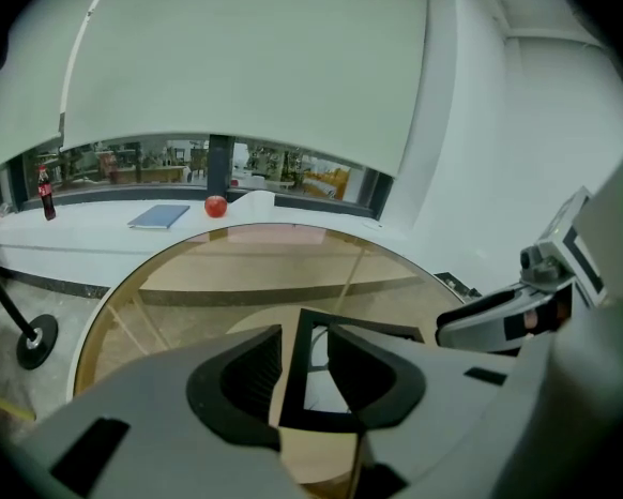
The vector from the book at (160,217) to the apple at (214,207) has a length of 20 centimetres.
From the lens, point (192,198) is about 62 centimetres away.
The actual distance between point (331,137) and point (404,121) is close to 45 centimetres.
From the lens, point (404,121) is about 65 centimetres away.
